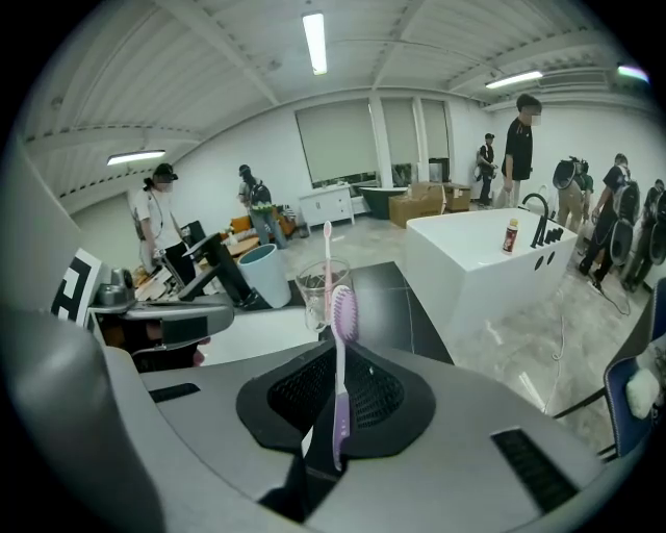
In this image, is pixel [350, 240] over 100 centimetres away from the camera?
yes
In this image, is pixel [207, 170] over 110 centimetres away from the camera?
yes
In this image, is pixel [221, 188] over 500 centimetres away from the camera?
no
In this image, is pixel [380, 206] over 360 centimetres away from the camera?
no
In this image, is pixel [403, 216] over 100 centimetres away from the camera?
yes
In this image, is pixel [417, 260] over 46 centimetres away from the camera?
yes
